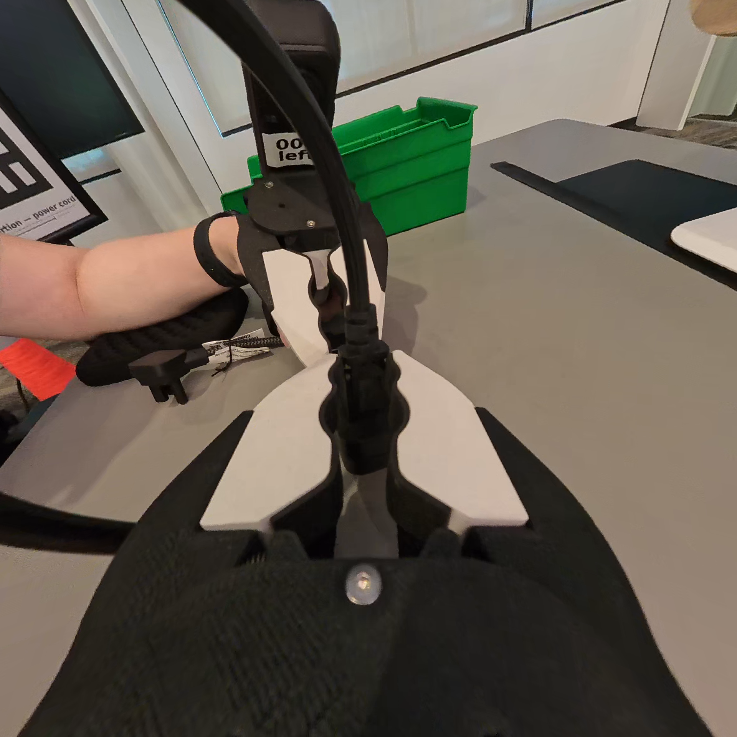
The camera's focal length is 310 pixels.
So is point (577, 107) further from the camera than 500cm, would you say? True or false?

false

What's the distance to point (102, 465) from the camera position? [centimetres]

23.8cm

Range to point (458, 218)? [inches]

15.0in

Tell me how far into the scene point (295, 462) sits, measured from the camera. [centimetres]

7.6cm

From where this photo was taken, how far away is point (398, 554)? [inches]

5.8in

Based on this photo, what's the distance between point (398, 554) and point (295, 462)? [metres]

0.101m

